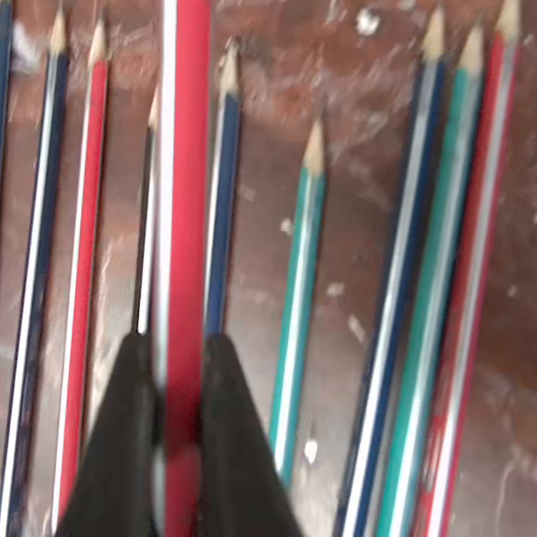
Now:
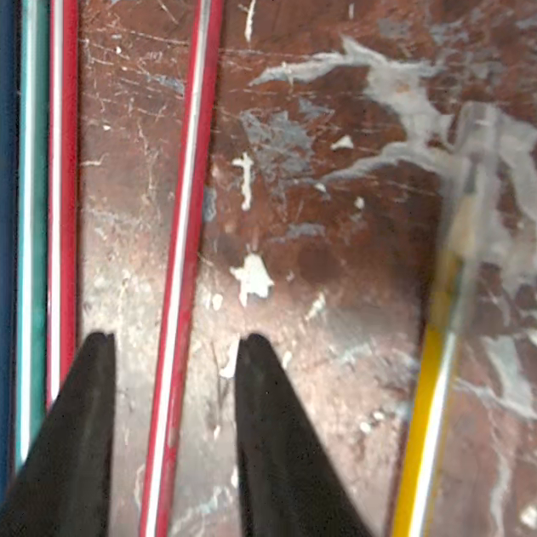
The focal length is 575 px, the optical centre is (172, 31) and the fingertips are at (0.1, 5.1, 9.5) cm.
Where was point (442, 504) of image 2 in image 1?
out of view
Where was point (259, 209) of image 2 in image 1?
out of view
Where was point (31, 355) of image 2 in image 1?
[405, 506]
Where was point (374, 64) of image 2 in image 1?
out of view
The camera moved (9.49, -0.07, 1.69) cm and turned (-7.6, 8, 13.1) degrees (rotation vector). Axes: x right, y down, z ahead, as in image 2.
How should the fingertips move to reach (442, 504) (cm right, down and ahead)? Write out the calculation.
In image 1: out of view, so can't triangulate
Estimated depth ≈ 13.3 cm
Right of the camera ≈ 6.3 cm
Down from the camera ≈ 10.2 cm
Offset = (right, down, depth) - fingertips = (6.3, 10.2, 13.3) - (0.1, 5.1, 9.5) = (6.2, 5.1, 3.8) cm
Between the fingers? no
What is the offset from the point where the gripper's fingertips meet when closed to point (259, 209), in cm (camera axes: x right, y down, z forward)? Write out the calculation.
In image 1: out of view, so can't triangulate
Estimated depth ≈ 14.3 cm
Right of the camera ≈ 2.2 cm
Down from the camera ≈ 4.1 cm
Offset = (right, down, depth) - fingertips = (2.2, 4.1, 14.3) - (0.1, 5.1, 9.5) = (2.1, -1.0, 4.8) cm
Between the fingers? no
